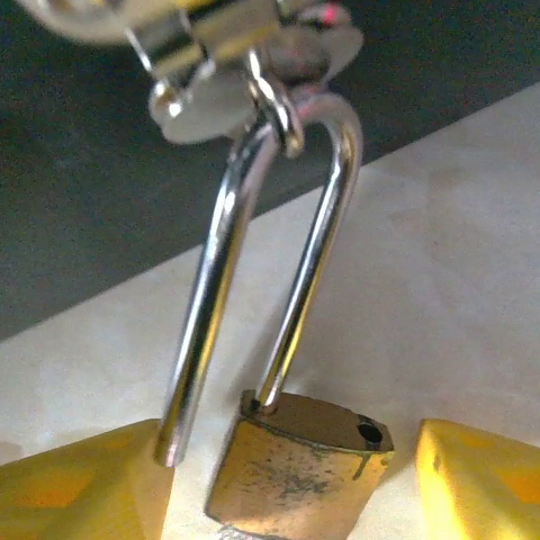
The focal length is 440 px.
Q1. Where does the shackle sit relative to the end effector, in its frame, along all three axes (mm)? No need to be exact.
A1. 2 mm to the left, 67 mm up and 14 mm back

